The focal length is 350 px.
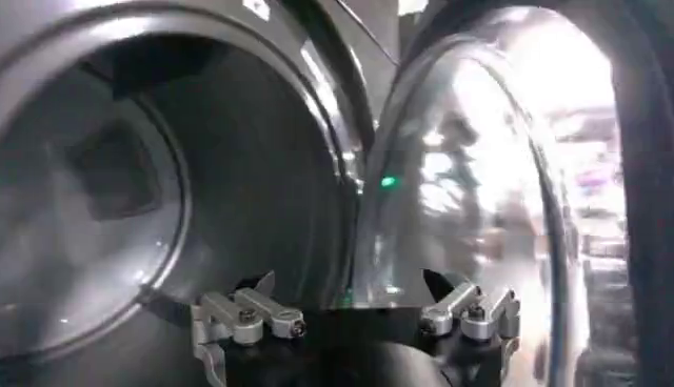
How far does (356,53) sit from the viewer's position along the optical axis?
48.1cm

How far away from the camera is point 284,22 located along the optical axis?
1.328 feet

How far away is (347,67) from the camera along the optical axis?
480 millimetres

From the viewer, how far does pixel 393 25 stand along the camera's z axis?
23.29 inches

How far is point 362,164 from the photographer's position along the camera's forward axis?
1.843 ft

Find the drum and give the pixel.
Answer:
(85, 188)

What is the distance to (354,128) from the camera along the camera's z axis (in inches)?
21.02

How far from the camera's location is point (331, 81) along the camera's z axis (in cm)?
48.8
